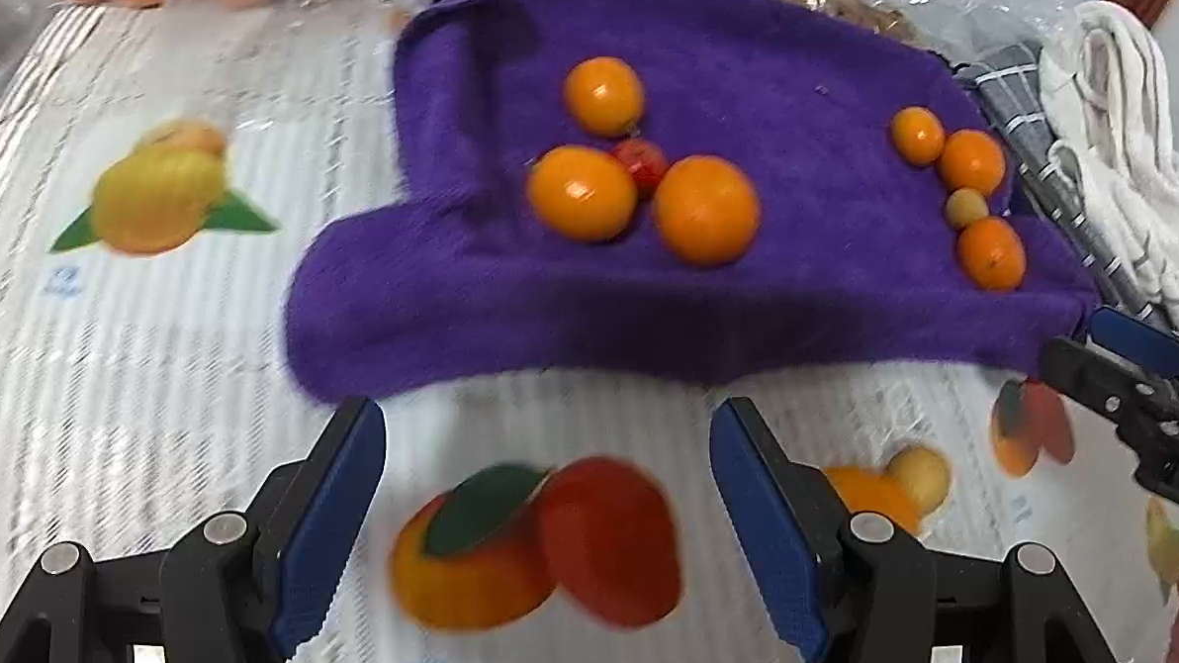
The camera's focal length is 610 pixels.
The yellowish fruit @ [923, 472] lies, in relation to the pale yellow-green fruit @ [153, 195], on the right side of it in the image.
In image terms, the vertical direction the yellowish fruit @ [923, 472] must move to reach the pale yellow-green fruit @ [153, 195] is up.
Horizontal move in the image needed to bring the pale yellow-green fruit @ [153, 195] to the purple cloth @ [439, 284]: right.
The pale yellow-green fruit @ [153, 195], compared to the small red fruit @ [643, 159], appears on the left side in the image.
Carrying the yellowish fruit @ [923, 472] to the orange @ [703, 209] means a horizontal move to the left in the frame.
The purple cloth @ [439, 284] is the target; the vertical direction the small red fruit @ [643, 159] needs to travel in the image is down.
